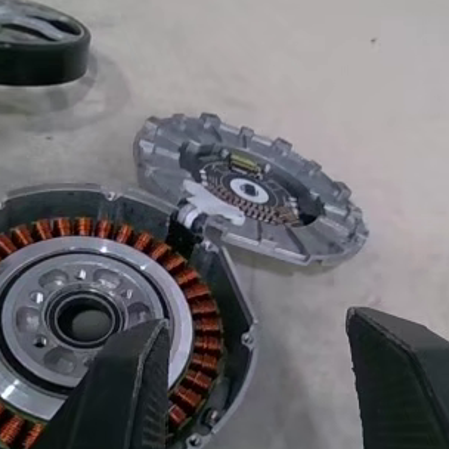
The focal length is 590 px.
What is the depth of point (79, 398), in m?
0.073
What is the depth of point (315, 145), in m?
0.261
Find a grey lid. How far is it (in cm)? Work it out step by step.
Location: (300, 219)
Opposite edges: (134, 148), (366, 231)
Size in the image = sqrt((366 - 134)**2 + (231 - 148)**2) = 246 px
Physical size ~ 8.9 cm
Depth = focal length * physical size / size in the image = 590 * 8.9 / 246 = 21.3 cm
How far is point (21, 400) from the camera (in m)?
0.134
